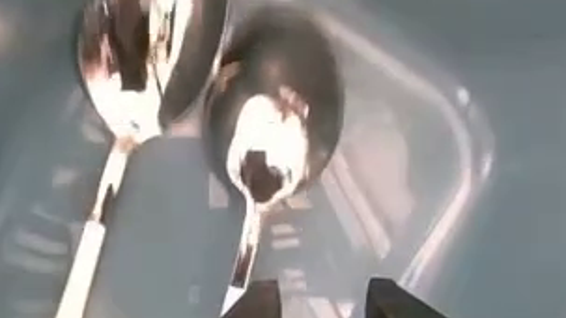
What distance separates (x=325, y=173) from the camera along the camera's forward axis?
0.558 ft

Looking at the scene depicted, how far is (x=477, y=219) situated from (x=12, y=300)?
5.07 inches

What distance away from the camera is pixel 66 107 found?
0.155m

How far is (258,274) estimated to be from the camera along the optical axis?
0.544 ft

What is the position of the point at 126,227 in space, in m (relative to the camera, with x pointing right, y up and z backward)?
(-0.042, -0.018, -0.160)

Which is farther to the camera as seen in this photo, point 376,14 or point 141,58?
point 376,14

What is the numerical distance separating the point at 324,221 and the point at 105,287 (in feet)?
0.206

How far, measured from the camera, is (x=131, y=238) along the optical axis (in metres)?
0.160

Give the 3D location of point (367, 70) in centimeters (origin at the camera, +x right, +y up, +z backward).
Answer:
(2.3, 2.4, -17.5)

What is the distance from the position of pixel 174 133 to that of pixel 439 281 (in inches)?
3.35

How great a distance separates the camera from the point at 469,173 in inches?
7.01

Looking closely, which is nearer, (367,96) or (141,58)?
(141,58)

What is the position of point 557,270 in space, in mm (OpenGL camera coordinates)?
(64, -26, -142)

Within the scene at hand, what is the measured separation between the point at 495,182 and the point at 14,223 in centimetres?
13.1

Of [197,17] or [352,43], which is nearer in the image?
[197,17]

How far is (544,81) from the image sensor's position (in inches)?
6.11

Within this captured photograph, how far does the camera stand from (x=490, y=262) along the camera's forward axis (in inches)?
6.36

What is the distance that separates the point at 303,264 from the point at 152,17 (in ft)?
0.254

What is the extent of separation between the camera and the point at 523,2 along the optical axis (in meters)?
0.141

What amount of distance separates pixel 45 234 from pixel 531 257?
12.4cm

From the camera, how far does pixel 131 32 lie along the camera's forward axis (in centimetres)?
13.8
